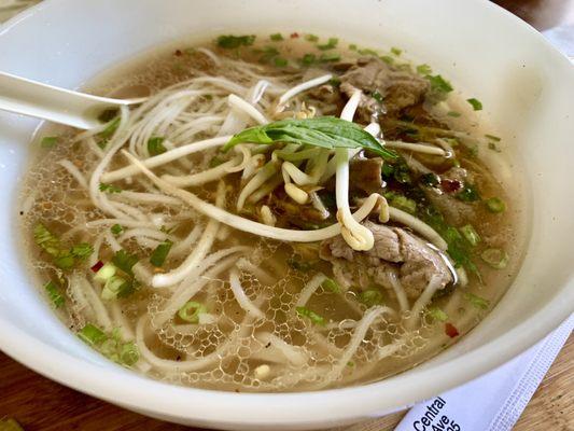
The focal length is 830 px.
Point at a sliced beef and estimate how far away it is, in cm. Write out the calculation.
Location: (387, 261)
Edge pixels: (319, 254), (448, 268)
Apparent span = √((448 − 319)² + (268 − 254)²) = 130 px
True span ≈ 4.4 cm
Depth = focal length × true span / apparent span = 830 × 4.4 / 130 = 28.1 cm
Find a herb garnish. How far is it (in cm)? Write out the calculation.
Location: (313, 136)
Edge pixels: (234, 136), (395, 153)
Apparent span = √((395 − 234)² + (153 − 136)²) = 162 px
True span ≈ 5.5 cm
Depth = focal length × true span / apparent span = 830 × 5.5 / 162 = 28.2 cm
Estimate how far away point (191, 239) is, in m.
0.296
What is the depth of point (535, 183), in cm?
30.9
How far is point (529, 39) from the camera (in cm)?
31.9
